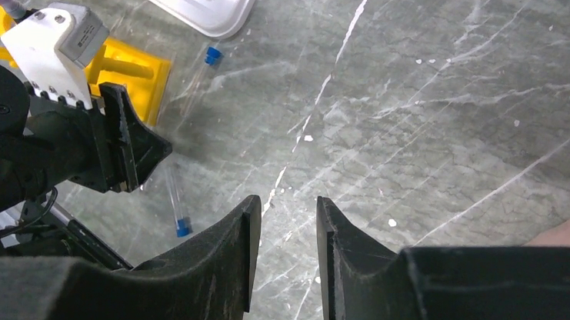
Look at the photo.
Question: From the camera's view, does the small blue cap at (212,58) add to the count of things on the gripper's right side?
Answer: no

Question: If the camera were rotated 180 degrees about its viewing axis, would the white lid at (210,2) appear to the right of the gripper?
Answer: yes

